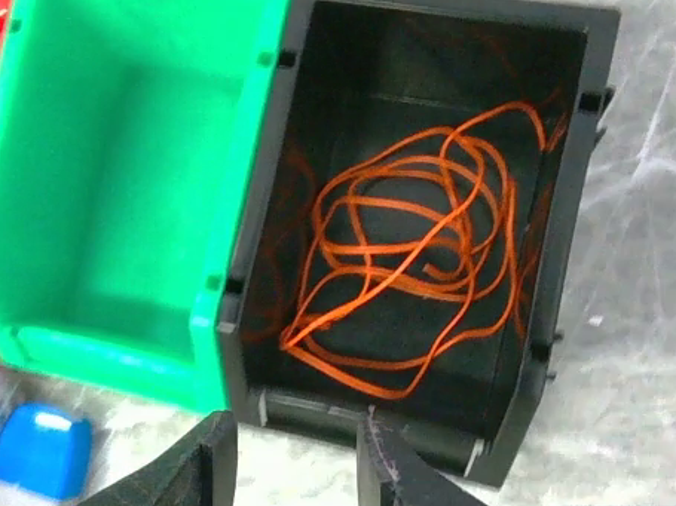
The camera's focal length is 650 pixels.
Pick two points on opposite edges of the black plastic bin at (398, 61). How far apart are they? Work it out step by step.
Real span ≈ 11.7 cm
Edge pixels: (252, 179), (567, 251)
Apparent span = √((567 - 252)² + (251 - 179)²) = 323 px
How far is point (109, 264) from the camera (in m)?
0.34
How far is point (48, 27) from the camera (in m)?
0.28
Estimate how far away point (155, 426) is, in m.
0.33
